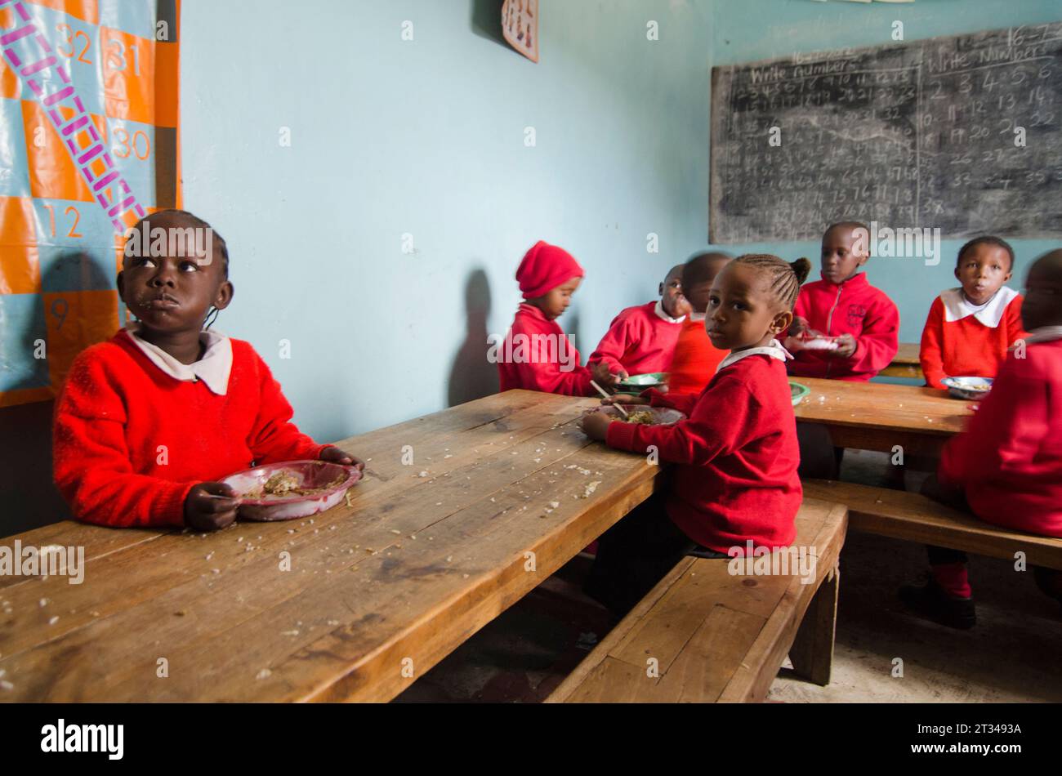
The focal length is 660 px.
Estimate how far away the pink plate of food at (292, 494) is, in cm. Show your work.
Endpoints: (234, 493), (361, 475)
Actual size ≈ 29.2 cm
Size in pixels = √((361 − 234)² + (493 − 475)²) = 128 px
Depth = focal length × actual size ÷ size in pixels = 660 × 29.2 ÷ 128 = 150.6 cm
